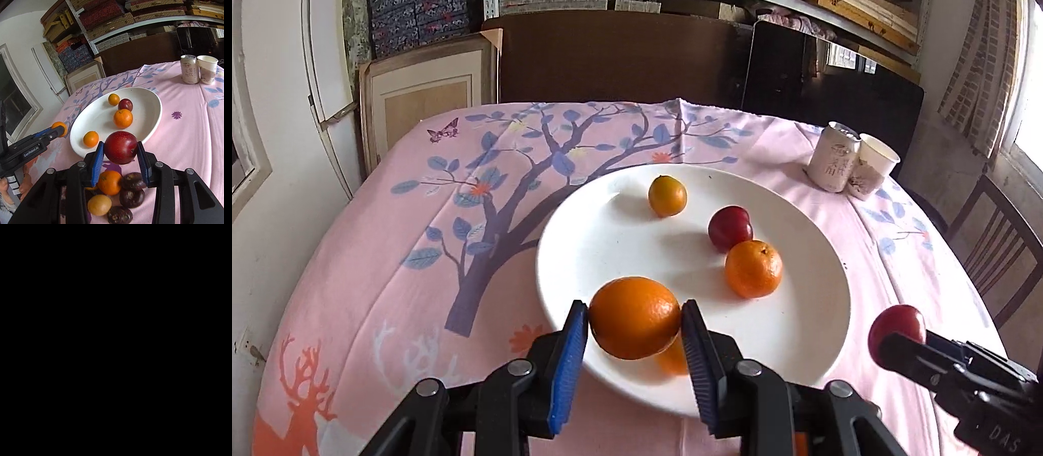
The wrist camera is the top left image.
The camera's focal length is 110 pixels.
Order the dark red plum located at <120, 147> and the point at <167, 116> by distance to the camera: which is closest?
Answer:
Should be the dark red plum located at <120, 147>.
How much distance separates the camera from the small orange located at <114, 99>?
Answer:
The camera is 330 mm from the small orange located at <114, 99>.
Which has more distance from the camera: the point at <46, 101> or the bigger orange located at <123, 118>?
Answer:
The point at <46, 101> is further.
Check which of the drink can located at <189, 69> and the point at <56, 103> is farther from the camera.
Answer:
Probably the point at <56, 103>.
In this picture, how far from the camera is the point at <134, 122>?
Answer:
It's about 255 mm away.
